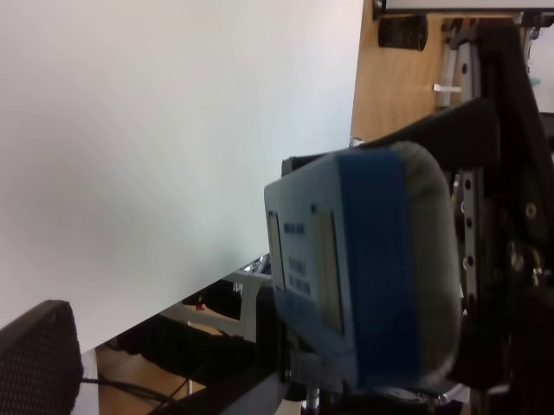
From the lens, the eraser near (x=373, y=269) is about 102mm away.
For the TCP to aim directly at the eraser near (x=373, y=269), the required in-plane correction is 14mm to the right and 22mm up.
